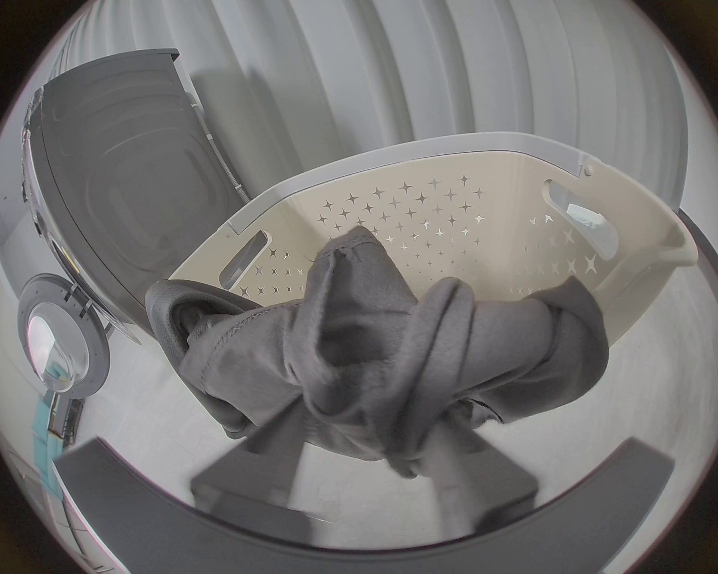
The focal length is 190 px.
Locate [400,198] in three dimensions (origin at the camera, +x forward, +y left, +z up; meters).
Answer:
(0.264, -0.059, 0.128)

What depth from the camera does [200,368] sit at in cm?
9.1

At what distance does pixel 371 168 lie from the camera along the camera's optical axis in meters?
0.244

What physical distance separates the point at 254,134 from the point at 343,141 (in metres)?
0.275

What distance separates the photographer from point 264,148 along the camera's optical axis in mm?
480

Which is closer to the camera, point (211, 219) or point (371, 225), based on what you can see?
point (371, 225)

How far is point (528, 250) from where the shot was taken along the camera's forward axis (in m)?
0.196

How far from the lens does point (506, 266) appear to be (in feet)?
0.841

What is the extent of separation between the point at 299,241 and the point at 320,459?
40.4 centimetres

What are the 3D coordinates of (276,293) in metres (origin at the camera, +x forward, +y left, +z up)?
(0.276, 0.125, -0.010)

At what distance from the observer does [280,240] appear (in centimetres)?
28.8

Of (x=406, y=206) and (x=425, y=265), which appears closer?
(x=406, y=206)

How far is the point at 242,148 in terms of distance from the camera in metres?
0.454

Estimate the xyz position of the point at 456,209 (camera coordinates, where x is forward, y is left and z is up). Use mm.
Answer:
(252, -140, 112)

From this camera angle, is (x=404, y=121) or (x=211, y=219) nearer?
(x=211, y=219)

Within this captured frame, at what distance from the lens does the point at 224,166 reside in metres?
0.383

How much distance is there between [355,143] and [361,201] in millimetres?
365

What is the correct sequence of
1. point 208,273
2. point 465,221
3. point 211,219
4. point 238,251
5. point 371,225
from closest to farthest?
point 208,273 → point 238,251 → point 465,221 → point 371,225 → point 211,219

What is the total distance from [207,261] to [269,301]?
4.07 inches

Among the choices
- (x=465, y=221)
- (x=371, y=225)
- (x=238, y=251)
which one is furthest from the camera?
(x=371, y=225)

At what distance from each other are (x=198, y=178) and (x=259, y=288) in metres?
0.330

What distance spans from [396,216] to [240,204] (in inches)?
16.31

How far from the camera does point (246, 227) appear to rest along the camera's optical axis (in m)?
0.237
